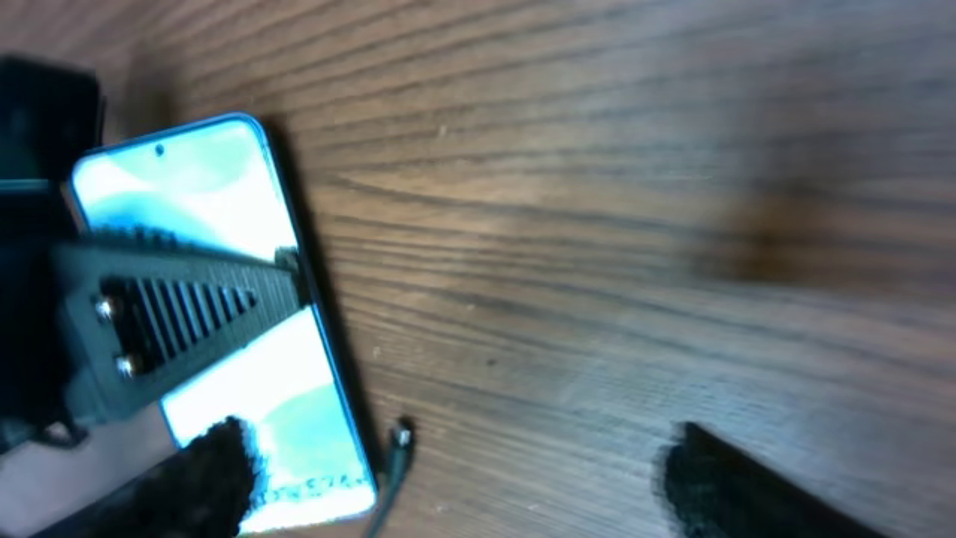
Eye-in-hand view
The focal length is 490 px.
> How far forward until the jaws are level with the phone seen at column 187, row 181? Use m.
About 0.092 meters, forward only.
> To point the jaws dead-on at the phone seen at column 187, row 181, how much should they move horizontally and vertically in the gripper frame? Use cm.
Move the gripper 10.0 centimeters to the left and 2.9 centimeters up.
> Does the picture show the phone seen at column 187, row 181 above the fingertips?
Yes.
